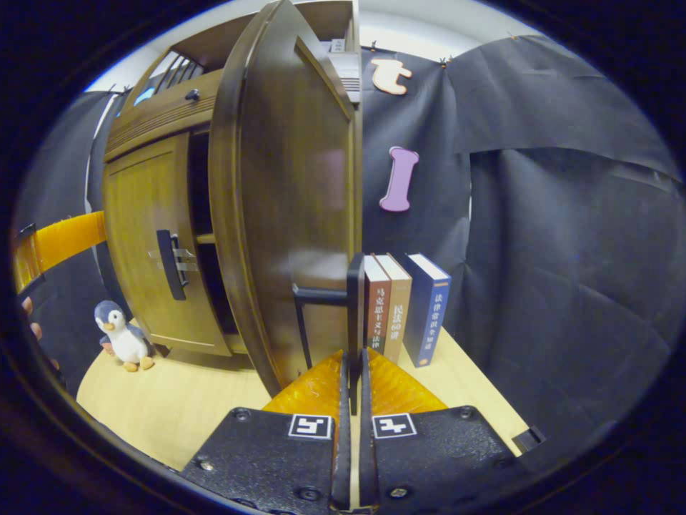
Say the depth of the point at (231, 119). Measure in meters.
0.073
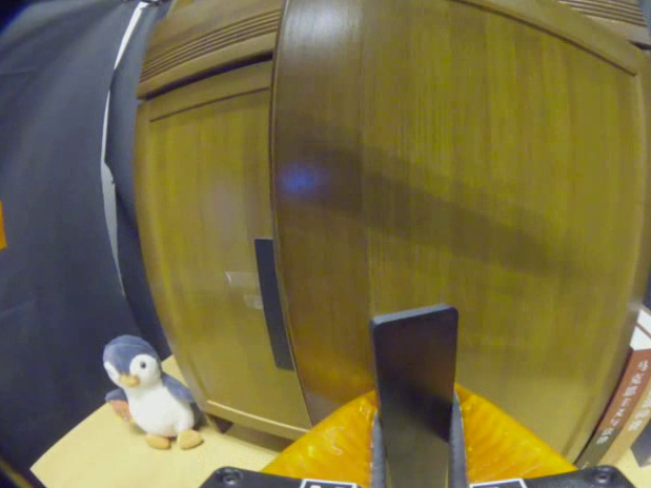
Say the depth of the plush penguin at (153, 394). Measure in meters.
0.472
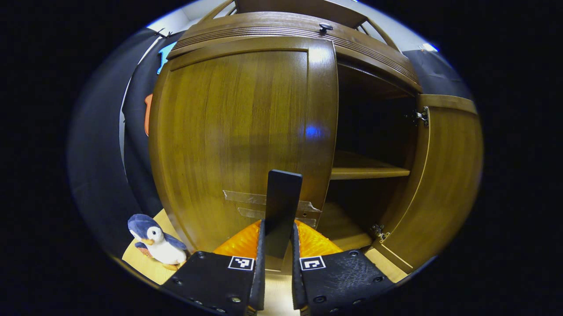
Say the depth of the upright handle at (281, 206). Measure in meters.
0.115
